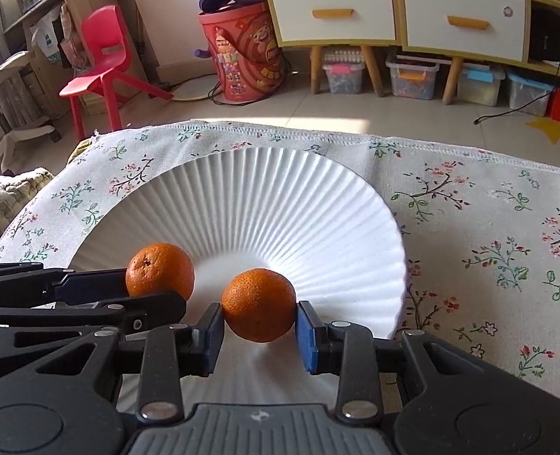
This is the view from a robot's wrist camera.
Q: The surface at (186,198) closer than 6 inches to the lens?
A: No.
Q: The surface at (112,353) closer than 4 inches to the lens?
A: Yes.
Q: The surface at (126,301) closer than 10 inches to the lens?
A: Yes.
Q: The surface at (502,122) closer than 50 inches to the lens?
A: Yes.
